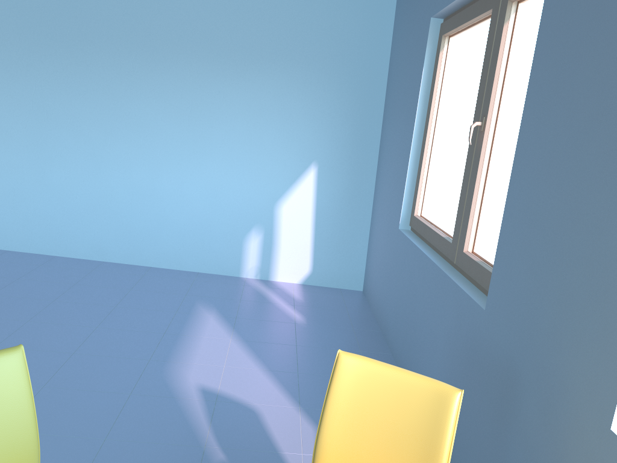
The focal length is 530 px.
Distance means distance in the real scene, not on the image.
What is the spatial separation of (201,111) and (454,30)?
213 centimetres

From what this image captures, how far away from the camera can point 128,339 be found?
2995 millimetres

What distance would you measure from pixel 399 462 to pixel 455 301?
0.99m

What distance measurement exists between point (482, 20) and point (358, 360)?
1873 millimetres

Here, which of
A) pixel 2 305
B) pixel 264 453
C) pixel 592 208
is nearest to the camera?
pixel 592 208

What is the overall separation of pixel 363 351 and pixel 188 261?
1.81 metres

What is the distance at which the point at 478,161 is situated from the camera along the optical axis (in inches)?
90.0

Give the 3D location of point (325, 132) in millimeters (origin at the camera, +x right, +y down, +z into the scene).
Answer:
(133, -795, 4288)

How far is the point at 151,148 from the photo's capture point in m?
4.21

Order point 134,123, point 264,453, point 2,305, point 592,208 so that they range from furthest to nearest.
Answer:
point 134,123
point 2,305
point 264,453
point 592,208

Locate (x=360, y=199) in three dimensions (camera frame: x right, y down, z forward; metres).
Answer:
(0.42, -0.26, 4.34)

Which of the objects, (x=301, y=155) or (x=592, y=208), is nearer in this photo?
(x=592, y=208)

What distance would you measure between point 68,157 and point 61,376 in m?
2.23

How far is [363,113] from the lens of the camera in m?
4.30

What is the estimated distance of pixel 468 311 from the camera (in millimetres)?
2076

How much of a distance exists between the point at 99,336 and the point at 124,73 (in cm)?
218

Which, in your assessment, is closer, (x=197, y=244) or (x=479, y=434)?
(x=479, y=434)

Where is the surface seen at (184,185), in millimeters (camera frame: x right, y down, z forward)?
(-985, -362, 4251)

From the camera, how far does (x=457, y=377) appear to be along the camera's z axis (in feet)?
6.95

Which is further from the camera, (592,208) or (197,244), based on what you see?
(197,244)

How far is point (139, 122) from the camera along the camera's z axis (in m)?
4.20

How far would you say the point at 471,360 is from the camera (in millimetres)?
1997

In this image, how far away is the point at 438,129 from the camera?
3188 mm
